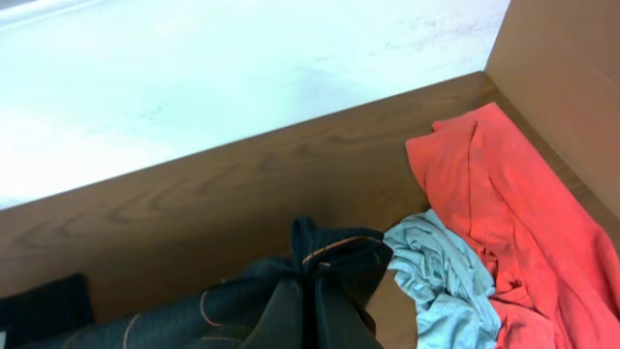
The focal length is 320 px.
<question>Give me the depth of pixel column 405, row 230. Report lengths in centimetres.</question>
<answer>~52.9 centimetres</answer>
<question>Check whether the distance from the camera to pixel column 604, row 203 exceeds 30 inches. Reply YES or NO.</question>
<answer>NO</answer>
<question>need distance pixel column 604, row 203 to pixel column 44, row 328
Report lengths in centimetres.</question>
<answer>~98.6 centimetres</answer>
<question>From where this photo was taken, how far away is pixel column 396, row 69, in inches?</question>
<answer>~26.0 inches</answer>
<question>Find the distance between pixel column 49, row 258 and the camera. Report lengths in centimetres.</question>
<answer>~62.7 centimetres</answer>
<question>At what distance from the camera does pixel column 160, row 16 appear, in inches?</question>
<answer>~18.3 inches</answer>
